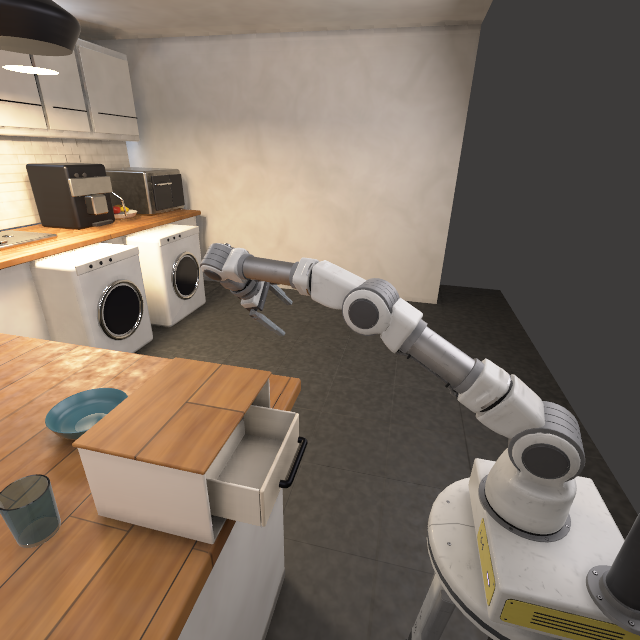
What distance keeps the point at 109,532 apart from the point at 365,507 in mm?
1371

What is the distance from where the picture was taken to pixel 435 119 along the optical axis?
11.799 feet

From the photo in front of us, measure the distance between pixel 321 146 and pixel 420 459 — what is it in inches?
126.81

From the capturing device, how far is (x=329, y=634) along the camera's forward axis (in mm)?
1326

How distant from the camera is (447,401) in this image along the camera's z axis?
2.60 m

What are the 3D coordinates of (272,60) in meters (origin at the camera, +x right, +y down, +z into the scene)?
(-0.471, -2.572, 3.720)

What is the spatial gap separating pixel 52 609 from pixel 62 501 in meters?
0.22

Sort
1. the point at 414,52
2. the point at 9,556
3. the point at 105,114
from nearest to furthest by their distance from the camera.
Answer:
the point at 9,556 < the point at 414,52 < the point at 105,114

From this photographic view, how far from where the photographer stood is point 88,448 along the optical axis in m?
0.63

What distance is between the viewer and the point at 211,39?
3.77 meters

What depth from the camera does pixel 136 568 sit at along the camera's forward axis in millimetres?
629

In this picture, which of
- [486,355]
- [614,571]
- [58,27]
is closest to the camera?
[614,571]

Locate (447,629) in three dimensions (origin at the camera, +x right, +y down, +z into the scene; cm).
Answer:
(45.8, 111.2, 134.8)

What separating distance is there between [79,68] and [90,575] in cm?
431.1

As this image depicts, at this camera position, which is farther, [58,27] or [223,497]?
[58,27]

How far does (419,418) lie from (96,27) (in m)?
4.58

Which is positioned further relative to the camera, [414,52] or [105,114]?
[105,114]

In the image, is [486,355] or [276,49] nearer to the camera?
[486,355]

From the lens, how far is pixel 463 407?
2541 mm

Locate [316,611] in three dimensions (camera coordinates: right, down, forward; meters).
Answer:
(-0.013, 1.081, 1.391)

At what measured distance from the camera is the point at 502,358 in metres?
3.17

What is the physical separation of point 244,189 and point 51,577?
4173mm

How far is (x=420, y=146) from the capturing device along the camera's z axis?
146.26 inches
